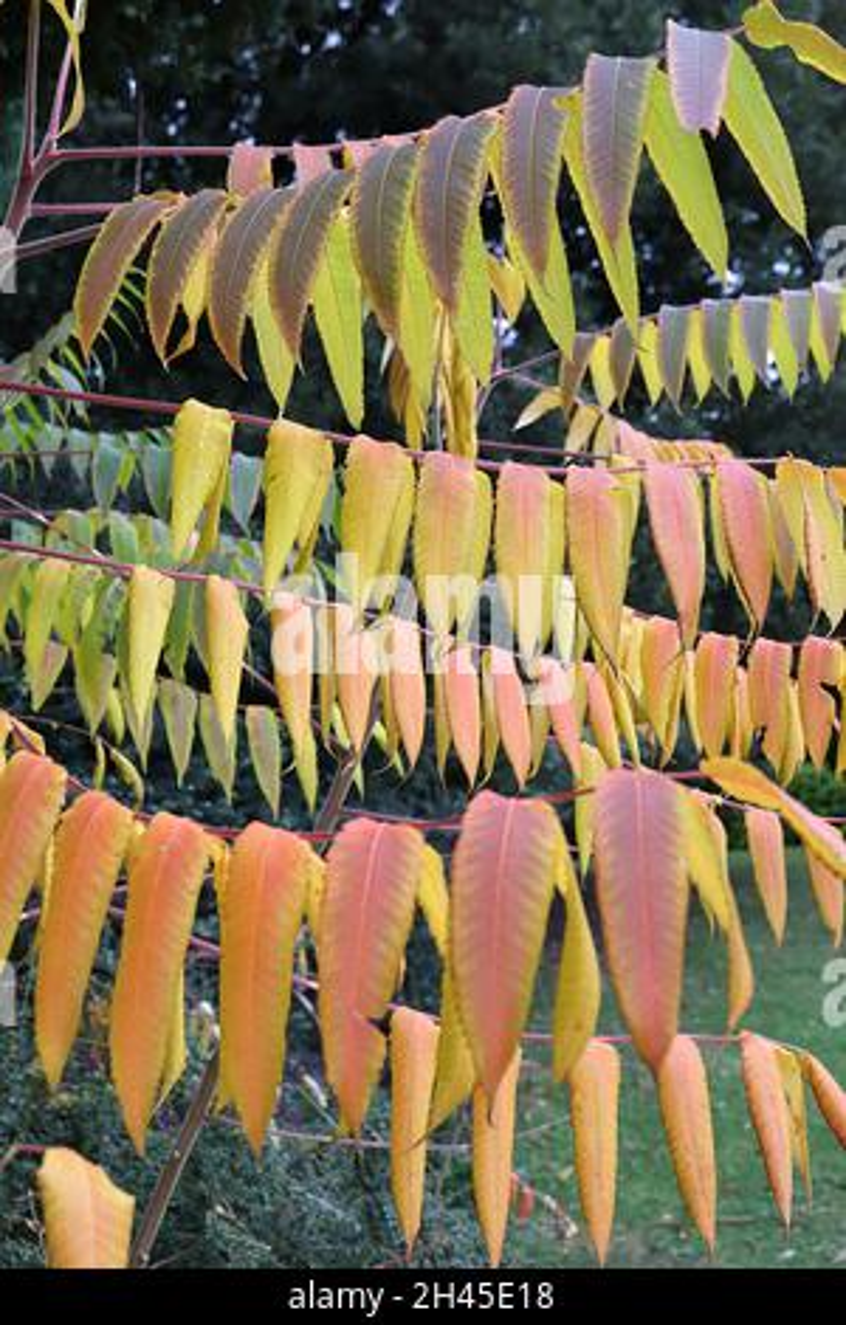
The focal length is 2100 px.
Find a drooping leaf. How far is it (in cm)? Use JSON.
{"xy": [153, 959], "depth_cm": 68.4}
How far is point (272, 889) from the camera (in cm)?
69.6
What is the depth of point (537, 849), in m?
0.643
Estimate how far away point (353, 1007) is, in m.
0.642
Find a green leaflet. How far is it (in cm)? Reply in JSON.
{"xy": [607, 249], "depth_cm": 79.5}
